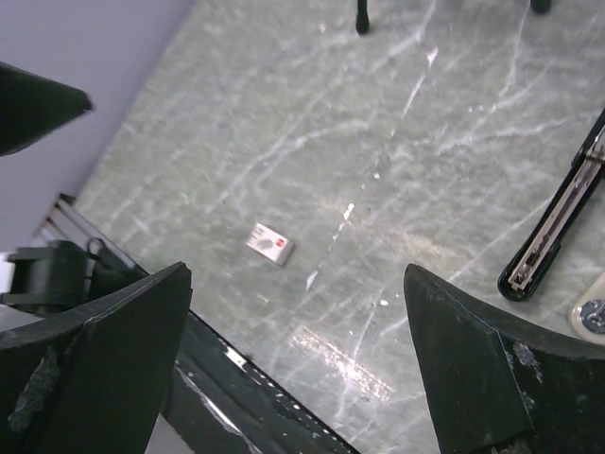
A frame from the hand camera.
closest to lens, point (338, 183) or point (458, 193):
Point (458, 193)
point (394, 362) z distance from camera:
35.7 cm
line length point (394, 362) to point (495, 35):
37.1 cm
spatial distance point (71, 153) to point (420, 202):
63.7 cm
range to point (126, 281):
51.7 cm
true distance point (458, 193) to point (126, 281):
44.6 cm
